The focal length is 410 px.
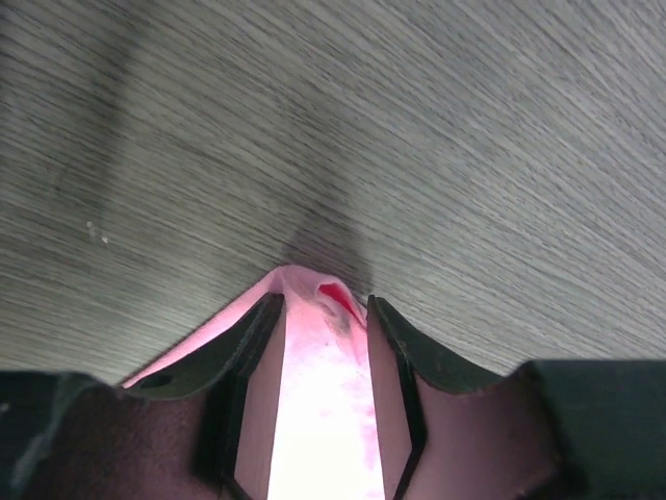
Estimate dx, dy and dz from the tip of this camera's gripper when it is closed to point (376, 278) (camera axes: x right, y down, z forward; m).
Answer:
(0.019, -0.008, 0.006)

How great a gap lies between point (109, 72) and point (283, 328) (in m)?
0.094

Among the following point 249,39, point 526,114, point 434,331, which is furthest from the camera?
point 434,331

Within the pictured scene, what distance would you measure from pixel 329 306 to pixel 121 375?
0.285 ft

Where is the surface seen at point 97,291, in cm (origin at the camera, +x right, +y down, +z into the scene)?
(-8.2, 1.3, 14.0)

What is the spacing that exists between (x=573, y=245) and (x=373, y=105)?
0.102 m

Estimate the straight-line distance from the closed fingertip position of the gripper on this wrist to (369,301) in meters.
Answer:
0.021

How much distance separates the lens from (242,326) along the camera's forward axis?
0.345ft

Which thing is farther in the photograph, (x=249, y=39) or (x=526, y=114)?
(x=526, y=114)

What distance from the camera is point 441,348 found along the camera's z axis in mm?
92

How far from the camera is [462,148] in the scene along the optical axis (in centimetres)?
13.6

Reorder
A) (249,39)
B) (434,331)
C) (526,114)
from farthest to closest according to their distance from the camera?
(434,331), (526,114), (249,39)

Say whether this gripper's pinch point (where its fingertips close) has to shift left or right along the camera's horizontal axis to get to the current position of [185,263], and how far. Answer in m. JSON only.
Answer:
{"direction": "left", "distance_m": 0.048}

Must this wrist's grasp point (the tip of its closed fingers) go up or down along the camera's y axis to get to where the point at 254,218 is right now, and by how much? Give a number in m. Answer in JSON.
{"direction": "up", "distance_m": 0.030}

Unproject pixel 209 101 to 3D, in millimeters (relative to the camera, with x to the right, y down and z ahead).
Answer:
(-36, -43, 116)

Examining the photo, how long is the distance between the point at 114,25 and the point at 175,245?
0.065 meters

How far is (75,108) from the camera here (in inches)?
4.40

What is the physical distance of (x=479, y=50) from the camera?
0.121m

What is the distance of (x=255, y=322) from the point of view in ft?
0.355

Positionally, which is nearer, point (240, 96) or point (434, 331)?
point (240, 96)

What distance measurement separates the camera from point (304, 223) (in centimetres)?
14.0

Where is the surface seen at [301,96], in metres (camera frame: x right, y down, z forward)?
(-0.010, -0.046, 0.120)

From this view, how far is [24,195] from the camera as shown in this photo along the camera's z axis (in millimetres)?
121

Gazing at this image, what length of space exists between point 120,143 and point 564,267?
170 millimetres

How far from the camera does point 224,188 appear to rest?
0.129m

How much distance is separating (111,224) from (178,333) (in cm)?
4.8

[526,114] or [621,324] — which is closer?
[526,114]
